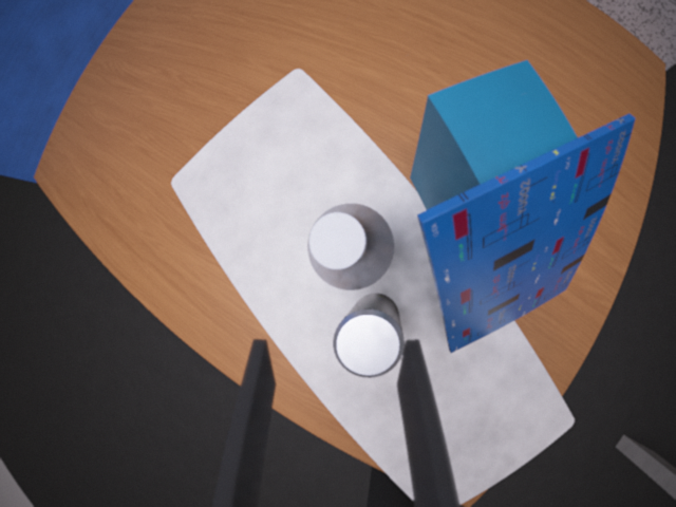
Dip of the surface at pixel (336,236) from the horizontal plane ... 0 deg
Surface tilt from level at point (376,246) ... 64 deg
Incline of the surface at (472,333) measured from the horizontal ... 57 deg
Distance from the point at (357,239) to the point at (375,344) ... 92mm
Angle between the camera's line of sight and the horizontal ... 81 deg
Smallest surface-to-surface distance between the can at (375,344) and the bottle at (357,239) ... 15mm
